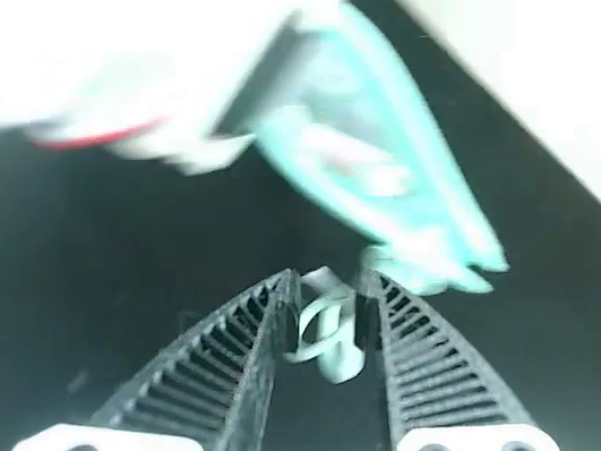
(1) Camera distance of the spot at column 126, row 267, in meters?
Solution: 0.330
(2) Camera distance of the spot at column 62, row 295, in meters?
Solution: 0.318
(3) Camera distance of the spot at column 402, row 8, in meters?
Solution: 0.441
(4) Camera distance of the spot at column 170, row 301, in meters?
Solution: 0.328
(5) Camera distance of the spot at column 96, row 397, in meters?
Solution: 0.304
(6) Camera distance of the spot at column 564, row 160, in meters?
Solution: 0.421
